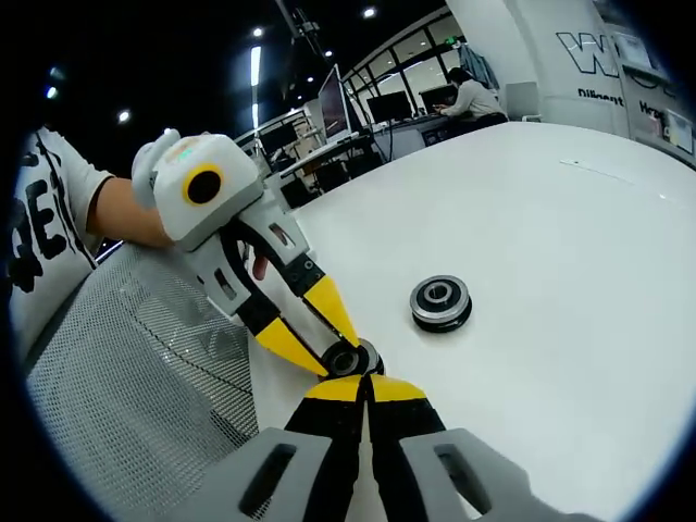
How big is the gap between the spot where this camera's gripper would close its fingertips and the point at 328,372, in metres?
0.023

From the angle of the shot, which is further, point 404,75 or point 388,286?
point 404,75

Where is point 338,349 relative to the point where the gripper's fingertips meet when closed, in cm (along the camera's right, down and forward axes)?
(-1.7, -0.7, 2.1)

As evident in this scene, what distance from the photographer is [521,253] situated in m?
0.168

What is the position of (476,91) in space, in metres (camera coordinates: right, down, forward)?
(0.953, -1.410, 1.261)

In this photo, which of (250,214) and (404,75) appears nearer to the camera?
(250,214)

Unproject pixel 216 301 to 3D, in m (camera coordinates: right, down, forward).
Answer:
(-0.094, 0.023, 0.132)

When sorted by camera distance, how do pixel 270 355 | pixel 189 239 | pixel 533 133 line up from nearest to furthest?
pixel 189 239 < pixel 270 355 < pixel 533 133

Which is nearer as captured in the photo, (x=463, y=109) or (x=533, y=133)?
(x=533, y=133)

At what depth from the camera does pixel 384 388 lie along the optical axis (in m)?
0.091

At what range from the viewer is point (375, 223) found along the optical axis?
0.327 meters

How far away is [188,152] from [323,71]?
191.83 inches

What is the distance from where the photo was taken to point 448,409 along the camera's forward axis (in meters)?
0.103

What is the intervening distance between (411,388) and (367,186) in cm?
48.6

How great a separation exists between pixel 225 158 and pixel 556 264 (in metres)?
0.256

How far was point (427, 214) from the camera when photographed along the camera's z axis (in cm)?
29.1

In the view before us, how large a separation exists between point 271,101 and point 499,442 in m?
5.173

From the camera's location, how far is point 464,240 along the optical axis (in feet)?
0.709

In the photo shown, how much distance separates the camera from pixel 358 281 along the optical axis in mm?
233

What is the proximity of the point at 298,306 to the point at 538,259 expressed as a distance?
239 mm

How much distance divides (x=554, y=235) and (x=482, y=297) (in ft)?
0.374

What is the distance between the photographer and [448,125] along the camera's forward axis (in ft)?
5.420

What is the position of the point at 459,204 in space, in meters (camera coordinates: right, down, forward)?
(0.136, -0.084, 0.281)

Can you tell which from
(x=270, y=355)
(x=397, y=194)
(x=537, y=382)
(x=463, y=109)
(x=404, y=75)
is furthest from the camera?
(x=404, y=75)

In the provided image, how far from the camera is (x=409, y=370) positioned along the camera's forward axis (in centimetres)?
13.4

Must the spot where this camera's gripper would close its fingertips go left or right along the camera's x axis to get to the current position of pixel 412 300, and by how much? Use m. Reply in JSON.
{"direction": "right", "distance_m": 0.035}

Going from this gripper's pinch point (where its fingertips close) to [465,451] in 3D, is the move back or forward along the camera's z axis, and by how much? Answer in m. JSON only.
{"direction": "back", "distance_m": 0.080}
